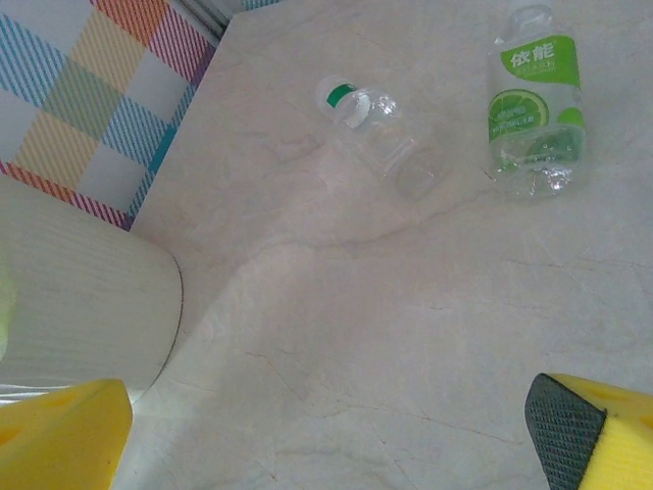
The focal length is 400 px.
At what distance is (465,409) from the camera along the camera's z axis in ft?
0.90

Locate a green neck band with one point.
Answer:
[340,94]

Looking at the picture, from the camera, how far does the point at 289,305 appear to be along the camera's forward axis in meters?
0.39

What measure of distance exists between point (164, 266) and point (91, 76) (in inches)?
13.49

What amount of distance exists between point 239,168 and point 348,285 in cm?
24.4

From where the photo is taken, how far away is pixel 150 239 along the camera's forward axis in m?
0.58

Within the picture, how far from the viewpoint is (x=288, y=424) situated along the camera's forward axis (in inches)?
13.70

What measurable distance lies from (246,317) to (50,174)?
0.41 m

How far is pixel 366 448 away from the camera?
0.30 metres

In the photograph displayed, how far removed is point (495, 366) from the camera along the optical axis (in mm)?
272

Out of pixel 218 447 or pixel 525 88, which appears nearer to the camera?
pixel 525 88

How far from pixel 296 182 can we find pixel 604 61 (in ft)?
0.96

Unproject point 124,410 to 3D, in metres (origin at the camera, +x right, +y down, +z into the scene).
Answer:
(-0.046, 0.038, 0.093)

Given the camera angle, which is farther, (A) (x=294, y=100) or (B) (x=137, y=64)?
(B) (x=137, y=64)

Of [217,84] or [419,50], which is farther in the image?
[217,84]

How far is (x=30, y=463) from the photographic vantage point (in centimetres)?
6.5

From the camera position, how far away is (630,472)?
0.06 metres

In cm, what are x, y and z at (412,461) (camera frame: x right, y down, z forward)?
(6.4, 15.2, 28.1)

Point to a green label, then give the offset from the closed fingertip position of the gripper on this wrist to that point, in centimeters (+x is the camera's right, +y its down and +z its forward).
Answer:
[536, 102], offset (13.8, -12.9, 16.6)
